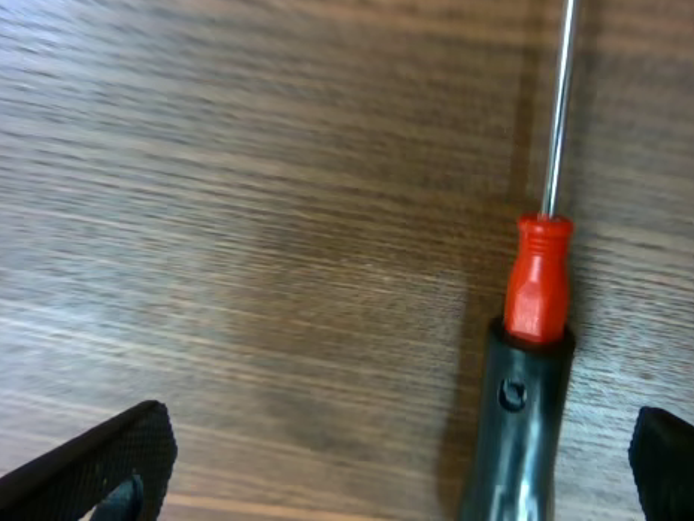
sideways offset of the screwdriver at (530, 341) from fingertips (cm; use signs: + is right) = 2.5
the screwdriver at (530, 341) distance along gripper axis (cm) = 0.7
